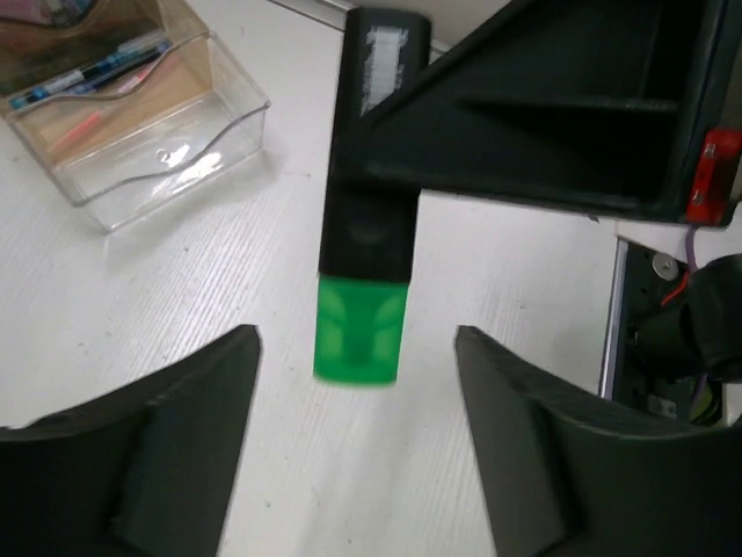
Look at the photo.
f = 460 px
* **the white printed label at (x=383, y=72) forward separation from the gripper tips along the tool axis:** 39 mm.
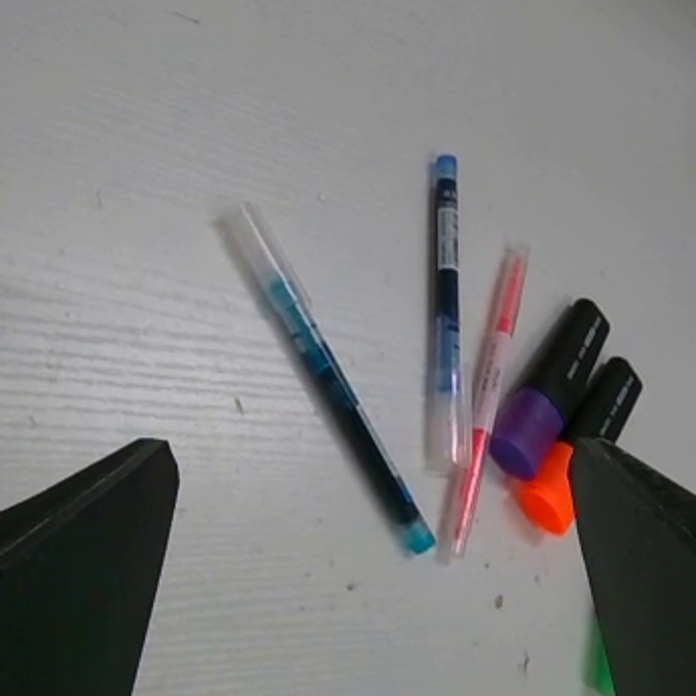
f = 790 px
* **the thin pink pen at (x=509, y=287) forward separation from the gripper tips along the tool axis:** 173 mm.
